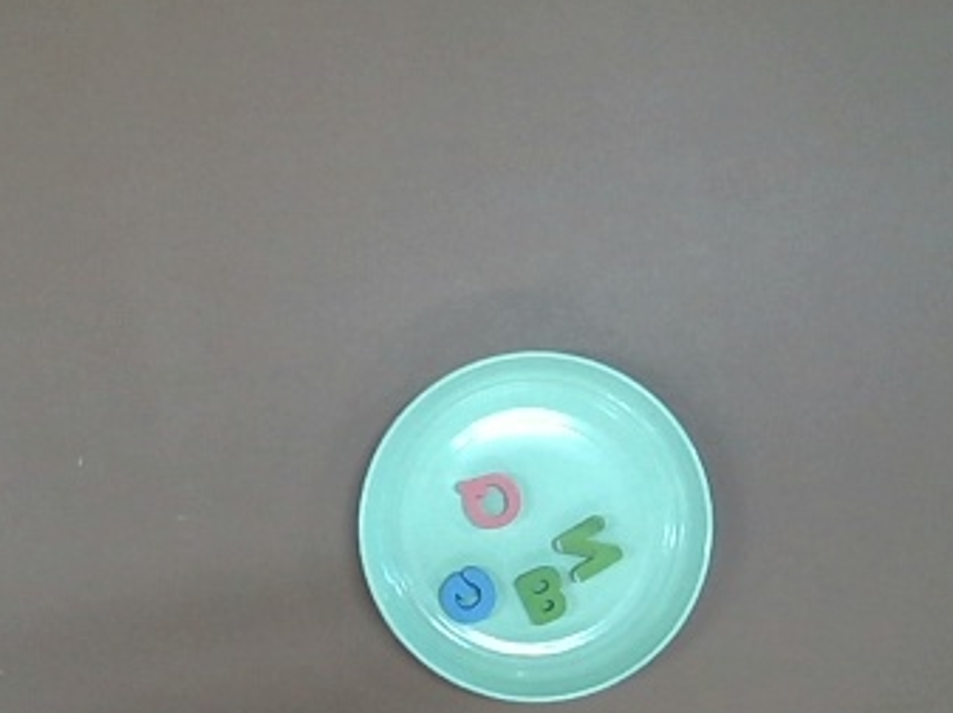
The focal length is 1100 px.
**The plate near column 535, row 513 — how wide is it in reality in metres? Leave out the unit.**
0.197

